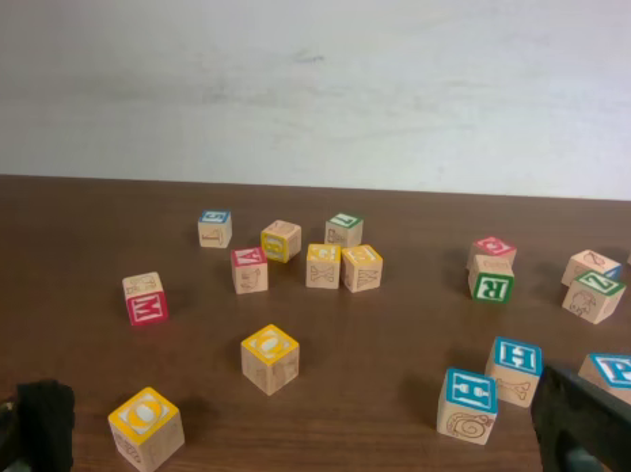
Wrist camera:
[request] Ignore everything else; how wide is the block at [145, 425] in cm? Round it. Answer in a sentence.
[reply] A gripper closing on the block at [145, 425] needs an opening of about 4 centimeters.
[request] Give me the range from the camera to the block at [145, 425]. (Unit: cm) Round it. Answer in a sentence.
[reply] The camera's distance to the block at [145, 425] comes out to 25 centimeters.
